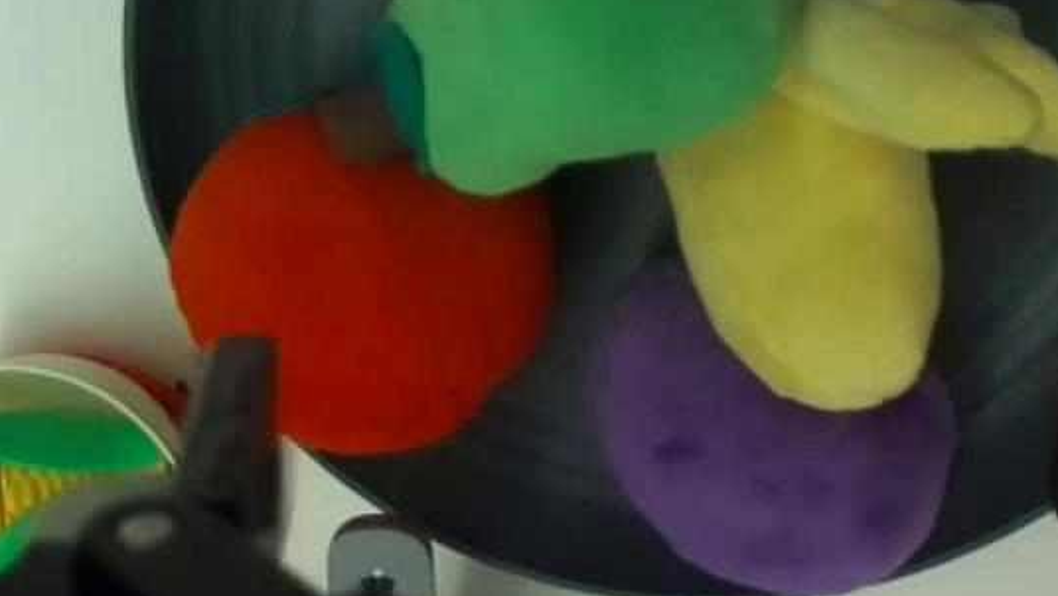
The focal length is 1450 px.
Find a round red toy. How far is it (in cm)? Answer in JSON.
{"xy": [338, 257], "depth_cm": 28.8}
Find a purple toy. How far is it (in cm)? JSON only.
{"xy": [784, 494], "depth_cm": 29.7}
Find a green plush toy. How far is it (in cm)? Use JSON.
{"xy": [583, 34], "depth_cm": 22.3}
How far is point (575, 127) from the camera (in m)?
0.235
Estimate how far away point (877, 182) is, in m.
0.260
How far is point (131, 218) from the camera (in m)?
0.377
